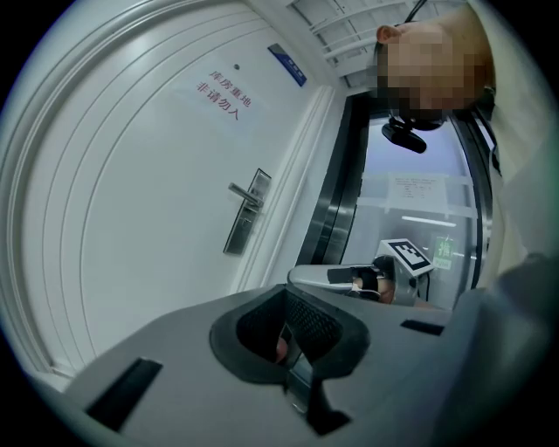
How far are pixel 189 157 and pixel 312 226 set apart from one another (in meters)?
0.616

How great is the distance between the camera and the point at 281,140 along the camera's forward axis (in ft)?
1.750

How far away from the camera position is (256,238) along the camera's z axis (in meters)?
0.491

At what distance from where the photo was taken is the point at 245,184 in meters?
0.461

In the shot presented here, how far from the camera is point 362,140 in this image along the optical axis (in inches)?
31.71

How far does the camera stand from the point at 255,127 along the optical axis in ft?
1.447

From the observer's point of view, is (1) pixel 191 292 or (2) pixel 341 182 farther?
(2) pixel 341 182

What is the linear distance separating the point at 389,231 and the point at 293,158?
1.959 ft

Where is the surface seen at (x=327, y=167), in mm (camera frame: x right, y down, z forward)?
(297, -348, 769)

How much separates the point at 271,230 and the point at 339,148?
2.380 ft

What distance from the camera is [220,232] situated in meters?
0.424

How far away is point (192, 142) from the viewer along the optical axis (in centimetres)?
31.6

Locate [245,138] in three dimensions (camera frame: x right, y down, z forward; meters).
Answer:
(-0.128, -0.308, 0.427)

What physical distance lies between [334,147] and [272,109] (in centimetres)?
51.4

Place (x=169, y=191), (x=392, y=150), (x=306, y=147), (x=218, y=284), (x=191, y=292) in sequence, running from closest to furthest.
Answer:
1. (x=169, y=191)
2. (x=191, y=292)
3. (x=218, y=284)
4. (x=306, y=147)
5. (x=392, y=150)

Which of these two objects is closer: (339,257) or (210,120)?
(210,120)

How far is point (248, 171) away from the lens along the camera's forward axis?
0.459m

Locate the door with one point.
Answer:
(131,218)
